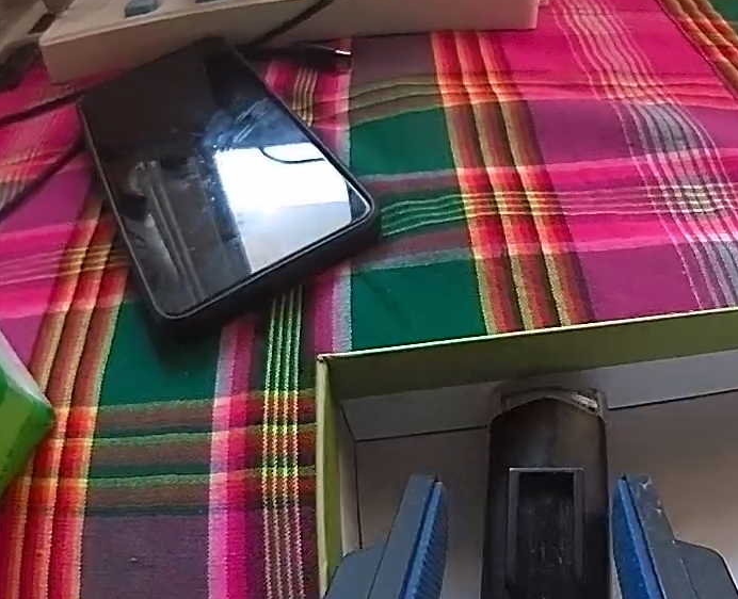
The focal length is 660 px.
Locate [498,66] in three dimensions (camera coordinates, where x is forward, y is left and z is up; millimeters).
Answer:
(258, -50, 98)

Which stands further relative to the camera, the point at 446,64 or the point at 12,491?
the point at 446,64

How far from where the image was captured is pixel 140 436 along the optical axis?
16.8cm

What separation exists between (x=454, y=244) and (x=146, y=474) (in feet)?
0.357

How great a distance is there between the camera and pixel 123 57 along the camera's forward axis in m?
0.298

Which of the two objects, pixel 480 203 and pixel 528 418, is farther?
pixel 480 203

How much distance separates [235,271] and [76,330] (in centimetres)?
5.8

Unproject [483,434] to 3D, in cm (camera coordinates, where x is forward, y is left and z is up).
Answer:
(15.3, -2.7, -3.2)

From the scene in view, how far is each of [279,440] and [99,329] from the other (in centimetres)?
7.5

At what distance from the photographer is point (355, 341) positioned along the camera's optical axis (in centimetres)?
17.6

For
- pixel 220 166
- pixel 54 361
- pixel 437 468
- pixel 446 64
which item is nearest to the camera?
pixel 437 468

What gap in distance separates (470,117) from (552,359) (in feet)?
0.416

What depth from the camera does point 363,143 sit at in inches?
9.22

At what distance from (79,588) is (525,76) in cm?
23.9

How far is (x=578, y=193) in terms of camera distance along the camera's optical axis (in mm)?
203

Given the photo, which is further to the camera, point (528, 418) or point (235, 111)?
point (235, 111)

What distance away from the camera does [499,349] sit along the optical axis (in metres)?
0.132

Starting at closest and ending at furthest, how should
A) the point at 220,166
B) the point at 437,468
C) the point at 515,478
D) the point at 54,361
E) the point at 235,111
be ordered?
the point at 515,478, the point at 437,468, the point at 54,361, the point at 220,166, the point at 235,111

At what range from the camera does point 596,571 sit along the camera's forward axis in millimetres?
111

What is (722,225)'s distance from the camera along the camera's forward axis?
188 mm

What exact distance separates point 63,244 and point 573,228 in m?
0.178

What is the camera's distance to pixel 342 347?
0.175 metres

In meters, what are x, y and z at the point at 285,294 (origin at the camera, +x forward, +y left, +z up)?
(0.193, 0.025, 0.001)
